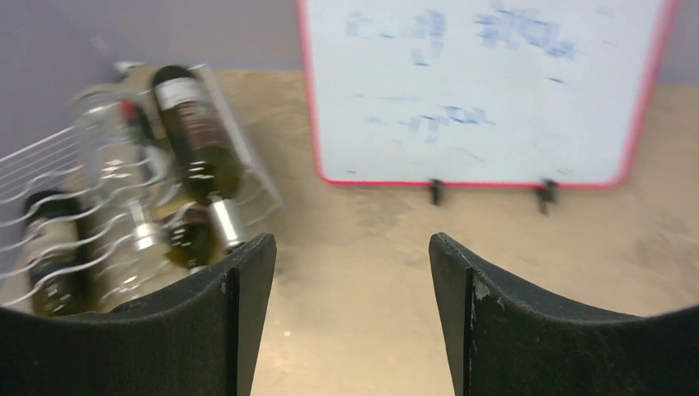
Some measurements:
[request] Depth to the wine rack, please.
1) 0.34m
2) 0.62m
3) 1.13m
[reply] 2
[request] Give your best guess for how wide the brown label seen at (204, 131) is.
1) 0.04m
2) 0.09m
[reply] 1
